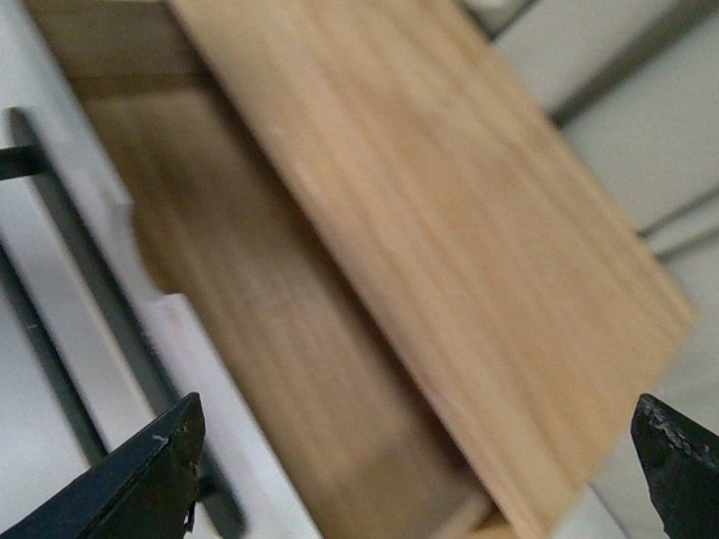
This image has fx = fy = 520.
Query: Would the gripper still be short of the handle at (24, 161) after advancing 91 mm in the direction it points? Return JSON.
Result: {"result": true}
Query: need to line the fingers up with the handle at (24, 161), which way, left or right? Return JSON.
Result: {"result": "left"}
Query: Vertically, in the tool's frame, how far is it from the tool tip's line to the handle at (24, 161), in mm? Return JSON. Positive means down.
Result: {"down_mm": -10}
